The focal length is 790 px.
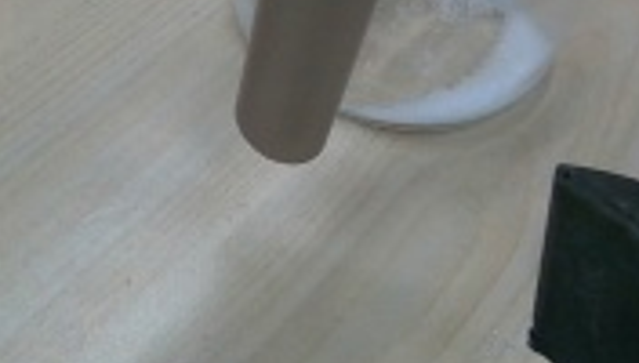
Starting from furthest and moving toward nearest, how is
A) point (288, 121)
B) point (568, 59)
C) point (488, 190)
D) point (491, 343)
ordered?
point (568, 59), point (488, 190), point (491, 343), point (288, 121)

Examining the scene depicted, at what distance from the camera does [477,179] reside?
182 mm

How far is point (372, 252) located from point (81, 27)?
8.7 centimetres

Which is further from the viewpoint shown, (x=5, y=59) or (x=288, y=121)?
(x=5, y=59)

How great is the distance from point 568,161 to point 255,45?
3.61 inches

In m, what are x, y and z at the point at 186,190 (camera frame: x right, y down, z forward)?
(-0.028, 0.002, 0.163)

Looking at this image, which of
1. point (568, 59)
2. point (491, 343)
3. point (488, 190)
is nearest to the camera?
point (491, 343)

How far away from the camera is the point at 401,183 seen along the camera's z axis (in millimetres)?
177

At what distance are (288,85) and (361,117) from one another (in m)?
0.053

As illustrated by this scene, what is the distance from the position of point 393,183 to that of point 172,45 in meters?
0.061

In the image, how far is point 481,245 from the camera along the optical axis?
17.2 centimetres

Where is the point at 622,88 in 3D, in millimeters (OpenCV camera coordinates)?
(73, -23, 208)

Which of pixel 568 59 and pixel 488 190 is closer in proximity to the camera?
pixel 488 190

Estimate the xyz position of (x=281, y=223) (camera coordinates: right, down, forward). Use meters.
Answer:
(-0.008, 0.009, 0.164)

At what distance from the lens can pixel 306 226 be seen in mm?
165

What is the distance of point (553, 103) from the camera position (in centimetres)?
20.1

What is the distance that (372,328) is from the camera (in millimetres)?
155

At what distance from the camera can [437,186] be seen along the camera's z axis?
17.8cm

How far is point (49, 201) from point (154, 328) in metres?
0.035

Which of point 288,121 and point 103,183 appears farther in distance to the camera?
point 103,183

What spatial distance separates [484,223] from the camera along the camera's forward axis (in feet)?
0.574

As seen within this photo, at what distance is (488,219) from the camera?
176 mm

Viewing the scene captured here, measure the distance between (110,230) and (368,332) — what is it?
0.176 feet
